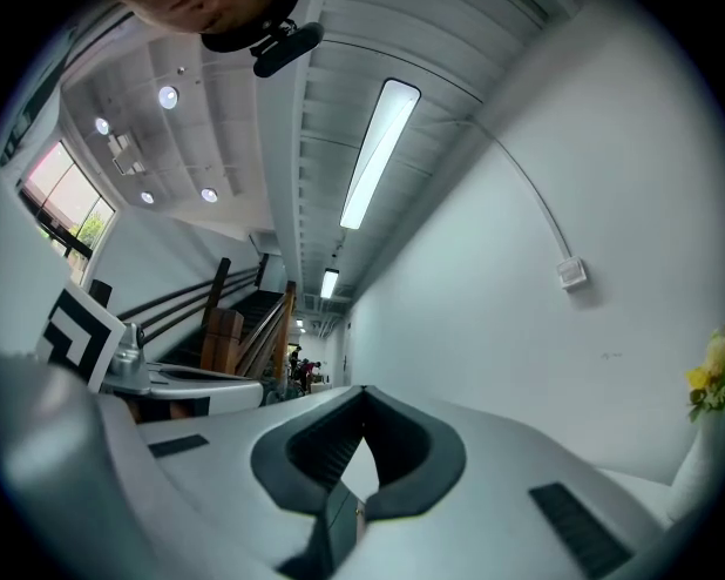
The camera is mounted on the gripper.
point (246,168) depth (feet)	10
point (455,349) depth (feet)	3
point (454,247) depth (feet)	3
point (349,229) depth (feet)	7
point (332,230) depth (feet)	7
